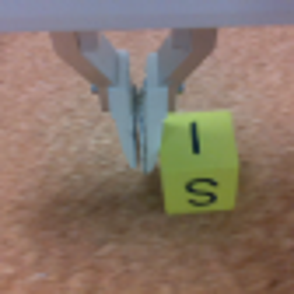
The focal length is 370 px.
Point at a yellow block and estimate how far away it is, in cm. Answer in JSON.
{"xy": [201, 159], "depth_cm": 16.0}
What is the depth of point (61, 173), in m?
0.210
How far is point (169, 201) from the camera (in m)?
0.176
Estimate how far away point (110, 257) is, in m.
0.174
